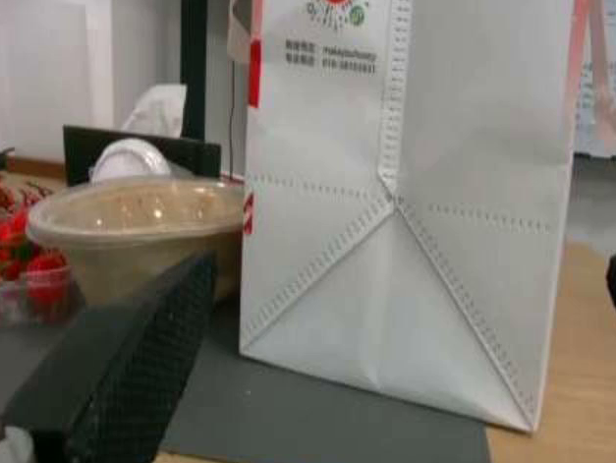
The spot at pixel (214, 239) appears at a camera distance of 0.351 m.
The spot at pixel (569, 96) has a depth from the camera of 0.234 m.
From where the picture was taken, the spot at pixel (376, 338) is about 0.290 m away.
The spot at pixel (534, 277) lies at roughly 0.245 m from the camera.
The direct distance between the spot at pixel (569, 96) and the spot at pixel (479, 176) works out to 0.055 m.
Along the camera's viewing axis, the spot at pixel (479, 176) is 0.255 m out.
